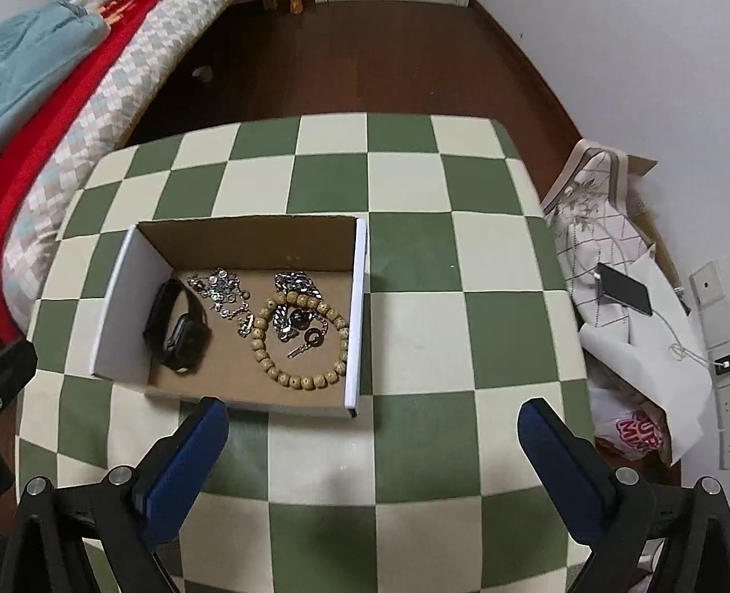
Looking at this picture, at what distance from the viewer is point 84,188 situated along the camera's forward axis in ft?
1.128

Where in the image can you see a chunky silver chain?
[293,284]

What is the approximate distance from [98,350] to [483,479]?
0.944 ft

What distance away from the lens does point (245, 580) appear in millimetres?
185

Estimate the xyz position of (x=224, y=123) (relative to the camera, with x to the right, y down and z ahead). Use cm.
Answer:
(-49.0, -60.0, 103.5)

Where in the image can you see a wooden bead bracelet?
(301, 347)

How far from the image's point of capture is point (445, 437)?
0.234 meters

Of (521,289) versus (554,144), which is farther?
(554,144)

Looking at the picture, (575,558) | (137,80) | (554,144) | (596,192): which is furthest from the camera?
(554,144)

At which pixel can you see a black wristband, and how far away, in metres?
(177,332), 0.230 metres

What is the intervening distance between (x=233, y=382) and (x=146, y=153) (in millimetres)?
331

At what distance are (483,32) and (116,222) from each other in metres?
1.957

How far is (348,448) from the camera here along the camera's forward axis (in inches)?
9.09

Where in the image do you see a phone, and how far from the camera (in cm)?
(624, 290), 54.6 cm

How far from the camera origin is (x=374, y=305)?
10.87 inches

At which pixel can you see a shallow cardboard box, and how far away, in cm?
[129,301], 22.3 cm

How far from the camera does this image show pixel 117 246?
0.303 metres

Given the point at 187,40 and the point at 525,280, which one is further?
the point at 187,40

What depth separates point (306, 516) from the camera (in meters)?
0.210

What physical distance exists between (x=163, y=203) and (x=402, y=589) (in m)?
0.420

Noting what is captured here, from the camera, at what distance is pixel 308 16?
146.2 cm

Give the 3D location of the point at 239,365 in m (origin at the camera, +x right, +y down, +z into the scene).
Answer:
(-0.098, 0.053, 0.254)
